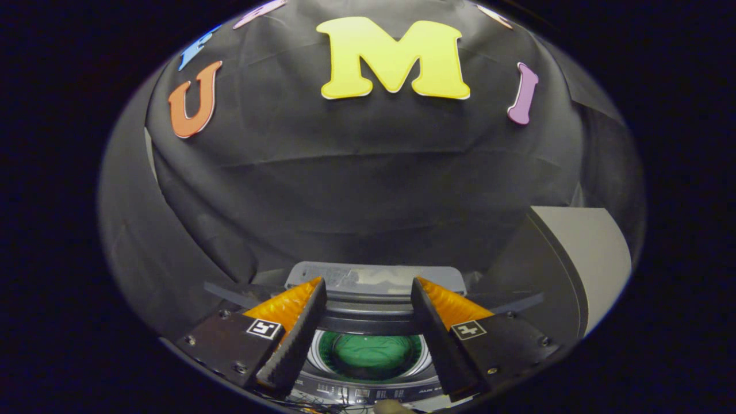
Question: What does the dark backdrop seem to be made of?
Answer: Creased black fabric

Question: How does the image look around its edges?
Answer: The view is a wide, rounded fisheye shape, and the corners fade to black.

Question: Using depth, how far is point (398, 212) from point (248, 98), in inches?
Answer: About 22.8 inches, straight-line.

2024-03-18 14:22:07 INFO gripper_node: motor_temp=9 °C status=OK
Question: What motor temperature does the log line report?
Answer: The log line reports a motor temperature of 9 °C.

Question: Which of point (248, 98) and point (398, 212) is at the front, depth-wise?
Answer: Point (248, 98), it seems.

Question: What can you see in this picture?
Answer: There are colourful letters on a black cloth backdrop, a pale panel to the right, and two gripper fingers with orange parts near a round green lens-like surface.

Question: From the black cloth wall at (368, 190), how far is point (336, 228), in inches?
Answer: approx 7.7 inches

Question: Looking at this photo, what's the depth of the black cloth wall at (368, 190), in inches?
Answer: Depth: 20.1 inches.

